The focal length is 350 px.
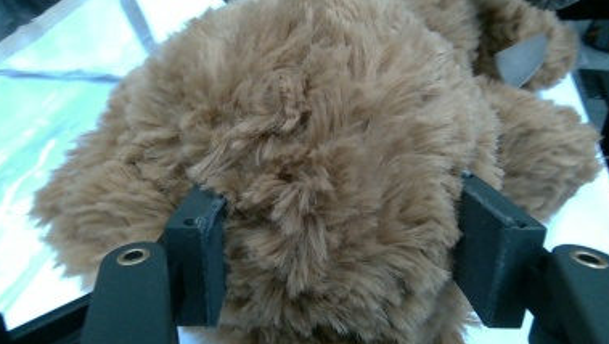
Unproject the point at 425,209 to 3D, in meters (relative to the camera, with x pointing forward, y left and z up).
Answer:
(0.078, -0.027, -0.008)

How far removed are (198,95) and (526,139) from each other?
118mm

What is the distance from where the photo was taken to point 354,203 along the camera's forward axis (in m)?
0.078

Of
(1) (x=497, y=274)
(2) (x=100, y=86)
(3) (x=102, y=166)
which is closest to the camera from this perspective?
(1) (x=497, y=274)

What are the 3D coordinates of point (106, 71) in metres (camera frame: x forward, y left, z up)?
(0.295, 0.169, 0.086)

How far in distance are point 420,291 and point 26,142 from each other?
0.301 meters

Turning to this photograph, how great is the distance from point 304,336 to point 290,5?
8.2 cm

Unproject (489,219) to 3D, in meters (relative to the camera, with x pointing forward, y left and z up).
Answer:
(0.072, -0.038, -0.010)

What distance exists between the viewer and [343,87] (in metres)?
0.080

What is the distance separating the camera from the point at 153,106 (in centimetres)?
9.1

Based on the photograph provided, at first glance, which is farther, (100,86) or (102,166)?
(100,86)

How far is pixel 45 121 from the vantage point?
27.3 centimetres

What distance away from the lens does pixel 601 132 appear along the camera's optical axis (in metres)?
0.404

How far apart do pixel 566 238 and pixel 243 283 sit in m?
0.178

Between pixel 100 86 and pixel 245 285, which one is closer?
pixel 245 285

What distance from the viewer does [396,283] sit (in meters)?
0.079

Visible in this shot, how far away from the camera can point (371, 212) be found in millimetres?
78

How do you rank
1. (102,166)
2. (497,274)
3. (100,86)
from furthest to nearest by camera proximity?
(100,86), (102,166), (497,274)

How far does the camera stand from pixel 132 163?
0.301 ft

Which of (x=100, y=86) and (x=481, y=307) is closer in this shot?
(x=481, y=307)

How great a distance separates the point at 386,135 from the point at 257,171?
0.100 feet

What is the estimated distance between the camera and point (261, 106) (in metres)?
0.080

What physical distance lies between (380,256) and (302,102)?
3.9 centimetres
